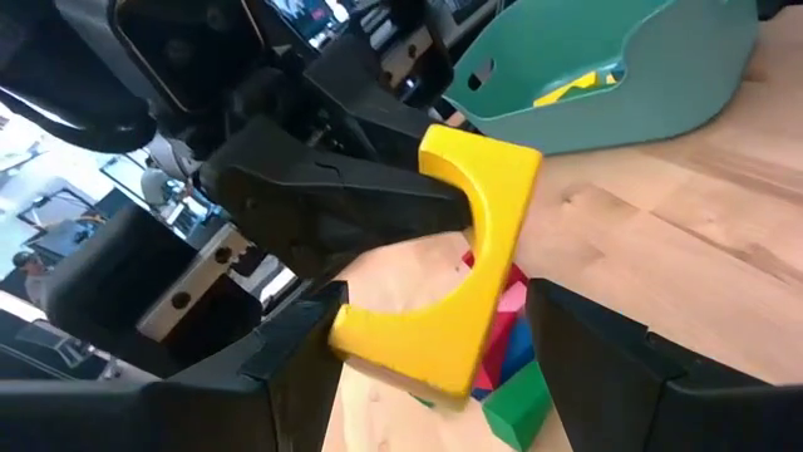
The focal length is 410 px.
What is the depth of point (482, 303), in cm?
8.2
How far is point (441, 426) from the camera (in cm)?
31.6
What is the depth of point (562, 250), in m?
0.352
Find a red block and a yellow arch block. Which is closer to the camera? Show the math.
Red block: at (494, 364), depth ≈ 29.5 cm
Yellow arch block: at (417, 349), depth ≈ 8.0 cm
Compare the depths: 8.0 < 29.5
Closer to the camera: yellow arch block
